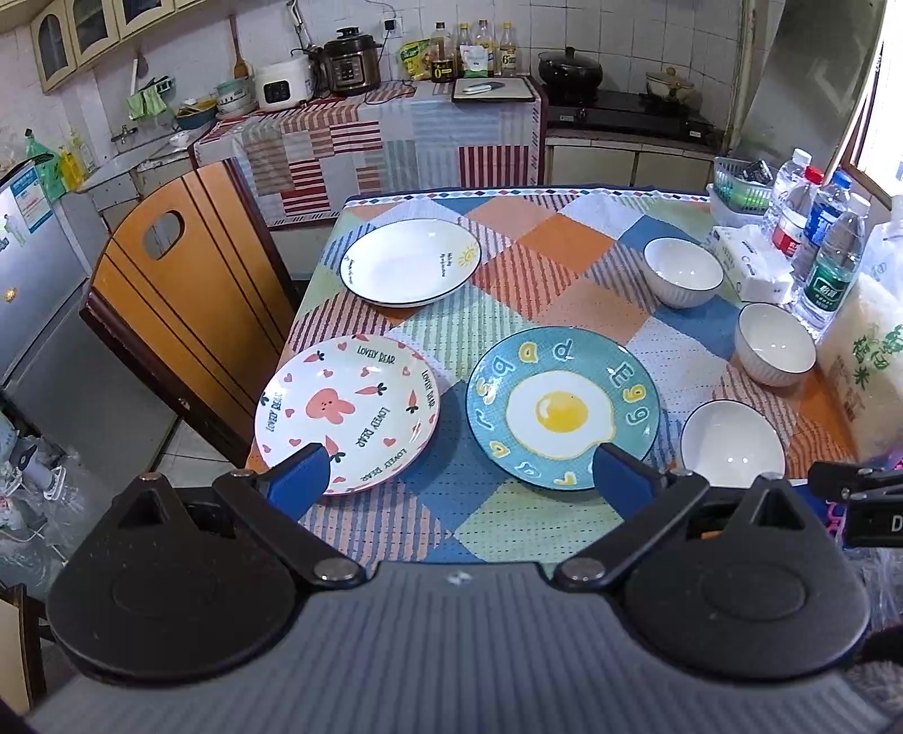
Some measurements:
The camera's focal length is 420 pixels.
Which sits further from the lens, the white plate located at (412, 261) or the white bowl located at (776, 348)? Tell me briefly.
The white plate, I'd say.
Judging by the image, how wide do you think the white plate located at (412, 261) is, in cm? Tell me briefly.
Looks like 20.2 centimetres.
